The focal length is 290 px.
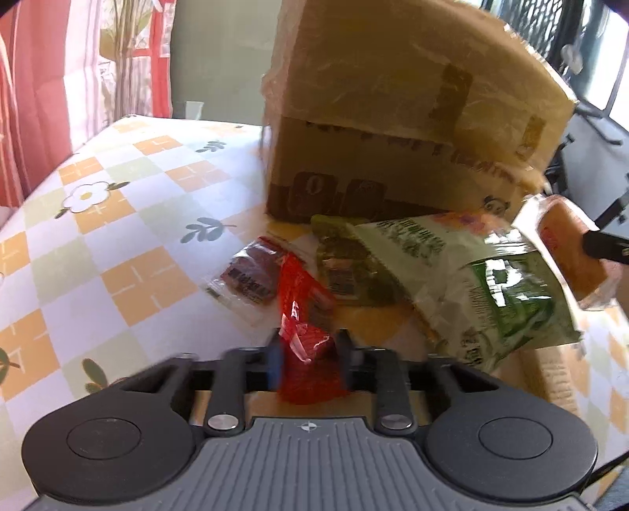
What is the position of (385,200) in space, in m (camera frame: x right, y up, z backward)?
(0.065, 0.058, -0.247)

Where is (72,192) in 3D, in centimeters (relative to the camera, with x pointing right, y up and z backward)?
(-24.9, 7.8, -22.6)

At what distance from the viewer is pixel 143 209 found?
230 millimetres

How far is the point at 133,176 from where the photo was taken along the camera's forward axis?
0.262 metres

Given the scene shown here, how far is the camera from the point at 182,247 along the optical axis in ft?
0.684

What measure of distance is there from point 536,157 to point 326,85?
0.752 ft

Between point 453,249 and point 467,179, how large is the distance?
0.132m

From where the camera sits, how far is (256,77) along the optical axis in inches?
43.83

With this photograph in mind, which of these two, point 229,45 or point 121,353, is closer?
point 121,353

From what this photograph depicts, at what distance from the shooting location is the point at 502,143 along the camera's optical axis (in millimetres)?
208

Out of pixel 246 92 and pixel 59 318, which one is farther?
pixel 246 92

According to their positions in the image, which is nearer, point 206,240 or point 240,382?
point 240,382

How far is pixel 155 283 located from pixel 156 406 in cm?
13.9

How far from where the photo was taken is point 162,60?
0.495 meters

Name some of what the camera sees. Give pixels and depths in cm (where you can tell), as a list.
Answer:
- small brown snack packet (248, 275): 20.3 cm
- red snack packet (305, 315)
- olive-green packet (346, 260): 22.9 cm
- taped cardboard box (393, 130): 19.6 cm
- large green-and-white bag (491, 287): 12.9 cm

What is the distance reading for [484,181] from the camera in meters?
0.240

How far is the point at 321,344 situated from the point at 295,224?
0.470 ft

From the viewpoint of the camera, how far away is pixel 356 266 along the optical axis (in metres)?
0.226
